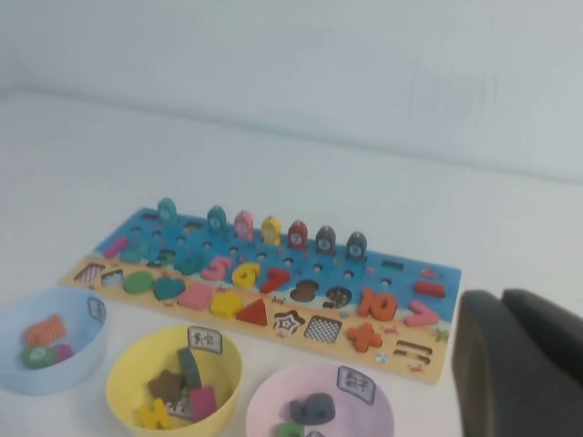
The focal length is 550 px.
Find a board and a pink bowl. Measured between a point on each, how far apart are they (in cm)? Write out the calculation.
Board: pixel (431, 360), depth: about 53.5 cm
Pink bowl: pixel (271, 401), depth: about 48.0 cm
Gap across the image: about 15.5 cm
Depth gap = 53.5 - 48.0 = 5.5 cm
Total distance = sqrt(gap across the image^2 + depth gap^2) = sqrt(15.5^2 + 5.5^2) = 16.4 cm
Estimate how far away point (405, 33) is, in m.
0.78
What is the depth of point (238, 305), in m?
0.61
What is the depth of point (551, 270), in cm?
64.0
